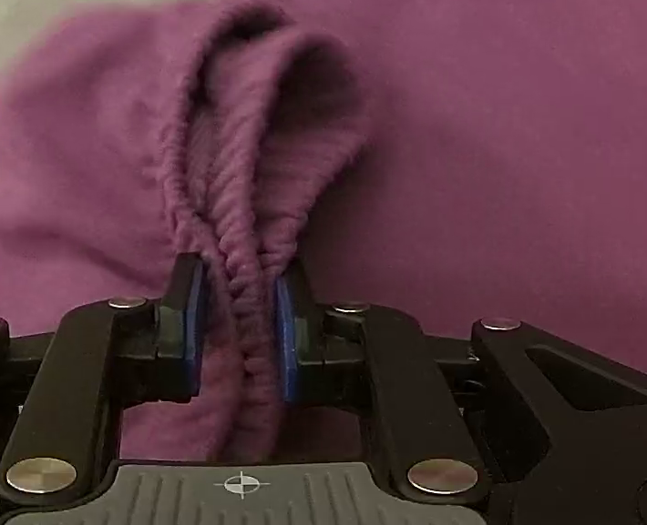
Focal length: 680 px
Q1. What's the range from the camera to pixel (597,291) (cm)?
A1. Approximately 17.7 cm.

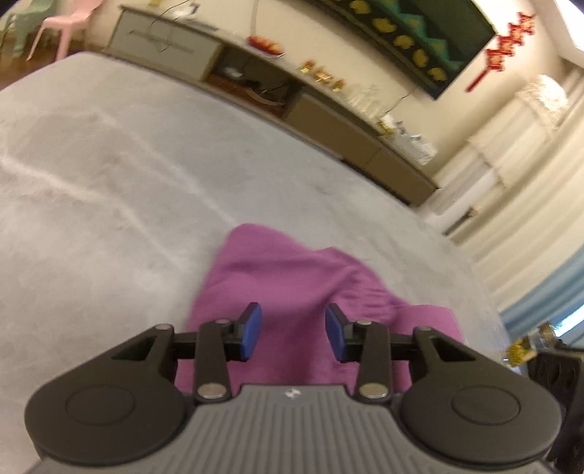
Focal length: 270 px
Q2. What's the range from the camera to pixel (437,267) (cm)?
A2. Approximately 54.1 cm.

